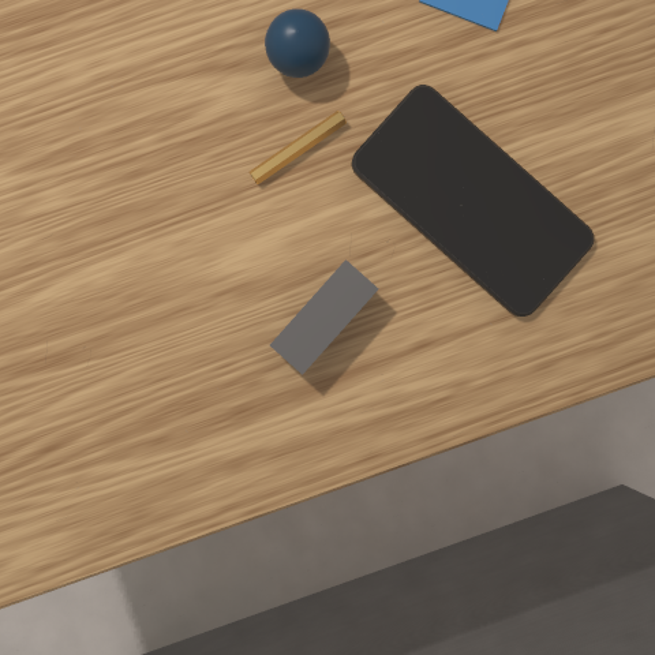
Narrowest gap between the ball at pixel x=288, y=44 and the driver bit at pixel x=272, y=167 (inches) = 1.1
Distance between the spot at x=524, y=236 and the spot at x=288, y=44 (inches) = 7.3
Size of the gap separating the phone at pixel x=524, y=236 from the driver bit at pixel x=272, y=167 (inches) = 0.6
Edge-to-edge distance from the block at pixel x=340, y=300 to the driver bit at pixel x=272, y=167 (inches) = 2.8
